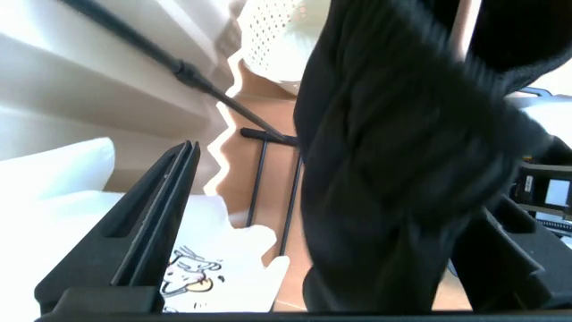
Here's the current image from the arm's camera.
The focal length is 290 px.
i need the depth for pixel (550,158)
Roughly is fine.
31 inches.
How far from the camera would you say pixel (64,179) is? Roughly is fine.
18 inches.
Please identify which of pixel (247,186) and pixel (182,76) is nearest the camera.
Pixel (182,76).
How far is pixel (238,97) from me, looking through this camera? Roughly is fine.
51 inches.
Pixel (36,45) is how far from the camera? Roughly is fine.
17 inches.
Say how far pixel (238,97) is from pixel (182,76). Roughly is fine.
35 inches.
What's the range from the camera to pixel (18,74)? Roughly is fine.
18 inches.
